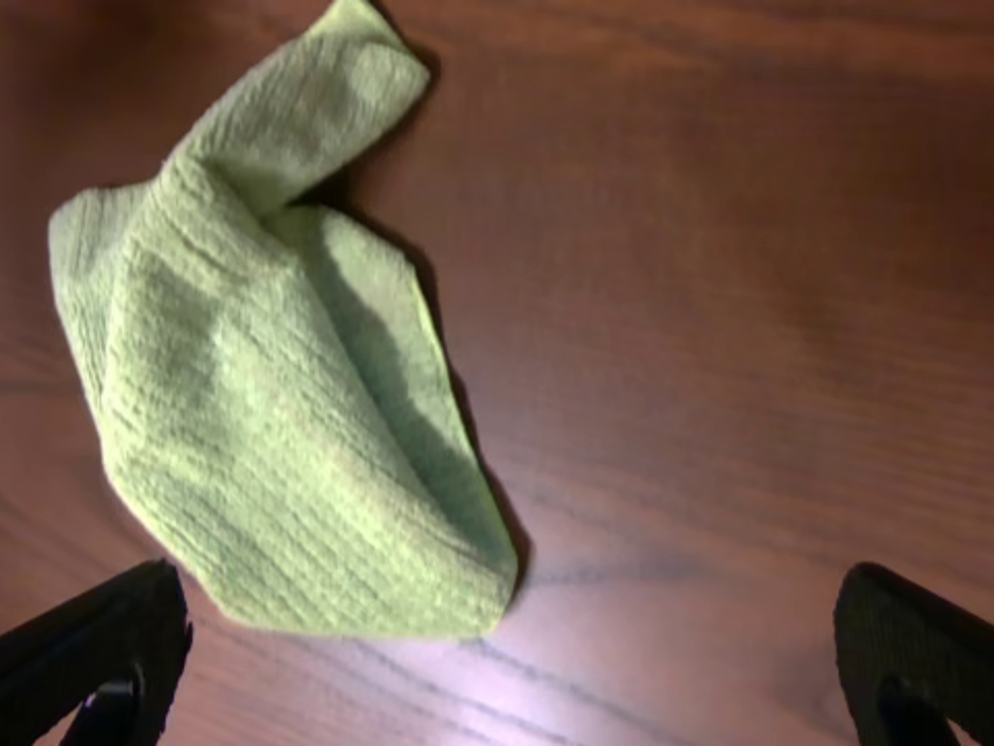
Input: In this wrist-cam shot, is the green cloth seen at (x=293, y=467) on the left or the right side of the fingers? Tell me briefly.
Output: Horizontally, the green cloth seen at (x=293, y=467) is offset from the gripper to the left.
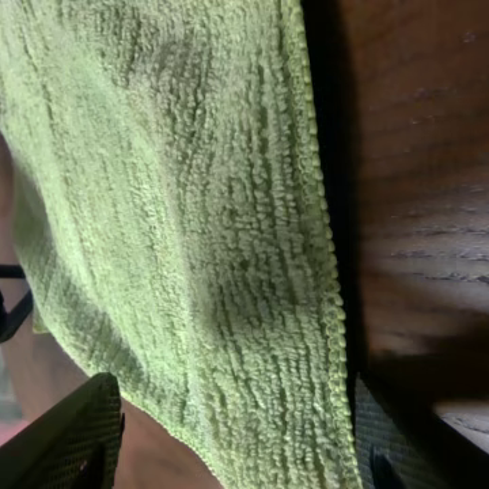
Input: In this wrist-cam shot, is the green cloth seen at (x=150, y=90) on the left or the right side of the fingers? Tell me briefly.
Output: Horizontally, the green cloth seen at (x=150, y=90) is offset from the gripper to the left.
